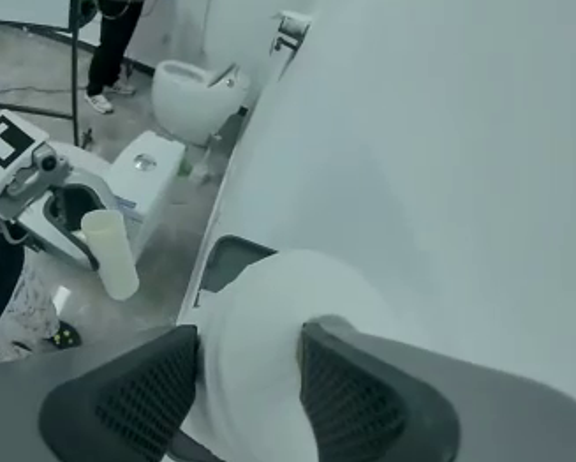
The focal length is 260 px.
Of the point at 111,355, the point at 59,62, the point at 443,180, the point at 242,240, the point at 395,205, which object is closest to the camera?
the point at 111,355

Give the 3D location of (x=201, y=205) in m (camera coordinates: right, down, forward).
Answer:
(-0.514, -0.147, 1.528)

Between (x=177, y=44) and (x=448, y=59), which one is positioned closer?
(x=448, y=59)

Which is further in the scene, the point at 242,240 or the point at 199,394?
the point at 242,240

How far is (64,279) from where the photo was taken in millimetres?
1058

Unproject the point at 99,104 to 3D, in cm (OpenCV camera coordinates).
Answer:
(-139.0, -91.3, 153.0)

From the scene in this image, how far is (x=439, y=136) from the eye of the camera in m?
0.157

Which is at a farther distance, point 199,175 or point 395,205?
point 199,175

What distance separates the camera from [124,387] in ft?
0.205

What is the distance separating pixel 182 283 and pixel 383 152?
1.305m

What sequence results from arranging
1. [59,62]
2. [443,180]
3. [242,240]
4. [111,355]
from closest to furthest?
1. [111,355]
2. [443,180]
3. [242,240]
4. [59,62]

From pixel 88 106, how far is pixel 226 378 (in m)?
2.254

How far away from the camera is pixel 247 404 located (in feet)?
0.348

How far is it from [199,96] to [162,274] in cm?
112.7

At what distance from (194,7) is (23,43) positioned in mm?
1838

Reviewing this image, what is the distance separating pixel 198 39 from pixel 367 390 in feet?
7.912

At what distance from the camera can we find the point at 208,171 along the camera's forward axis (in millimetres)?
1634

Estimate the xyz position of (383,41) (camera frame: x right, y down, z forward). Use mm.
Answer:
(120, -217, 263)

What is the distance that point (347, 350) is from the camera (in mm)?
89

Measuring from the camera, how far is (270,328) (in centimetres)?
11.3

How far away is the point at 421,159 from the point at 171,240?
1.410m

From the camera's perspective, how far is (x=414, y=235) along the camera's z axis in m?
0.158

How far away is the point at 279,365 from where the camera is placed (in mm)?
111
